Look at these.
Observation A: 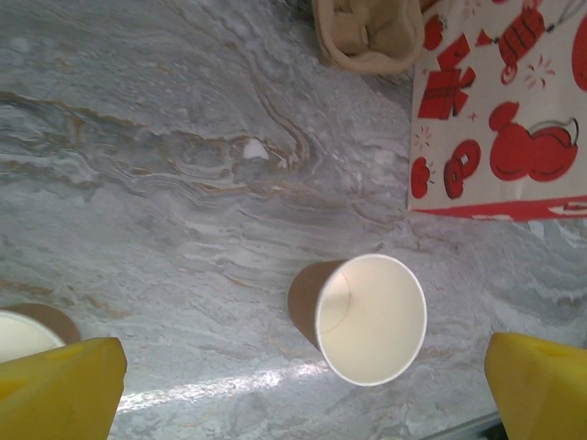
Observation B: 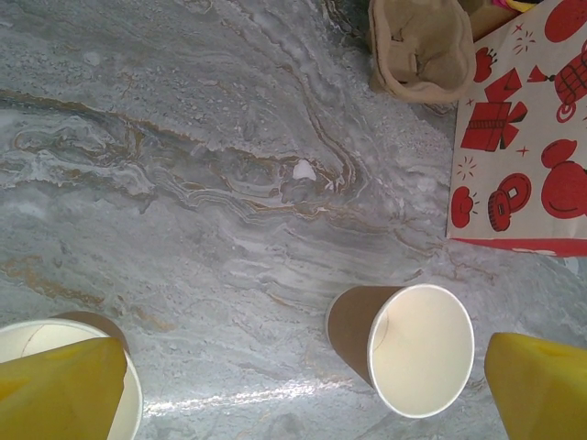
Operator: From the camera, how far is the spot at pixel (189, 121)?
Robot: 280 mm
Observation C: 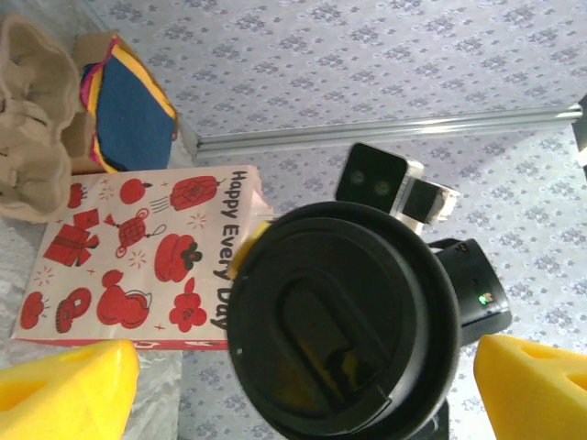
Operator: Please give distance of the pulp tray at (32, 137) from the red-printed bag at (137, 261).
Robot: 172 mm
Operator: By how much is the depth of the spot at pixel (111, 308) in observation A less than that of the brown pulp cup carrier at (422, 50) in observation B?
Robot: 89 mm
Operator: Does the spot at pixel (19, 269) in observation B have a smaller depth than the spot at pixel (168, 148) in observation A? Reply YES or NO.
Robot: YES
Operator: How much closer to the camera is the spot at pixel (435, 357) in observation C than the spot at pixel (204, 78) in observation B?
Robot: 175 mm
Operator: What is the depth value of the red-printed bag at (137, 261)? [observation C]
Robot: 404 mm
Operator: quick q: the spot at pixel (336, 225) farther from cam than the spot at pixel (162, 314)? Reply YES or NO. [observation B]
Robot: YES
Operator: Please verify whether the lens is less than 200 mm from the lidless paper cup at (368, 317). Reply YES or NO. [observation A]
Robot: NO
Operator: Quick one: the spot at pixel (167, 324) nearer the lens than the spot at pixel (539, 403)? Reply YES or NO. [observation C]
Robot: NO
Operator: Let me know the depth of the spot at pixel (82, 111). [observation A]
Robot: 261 mm
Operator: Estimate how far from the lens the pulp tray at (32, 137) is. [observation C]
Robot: 383 mm
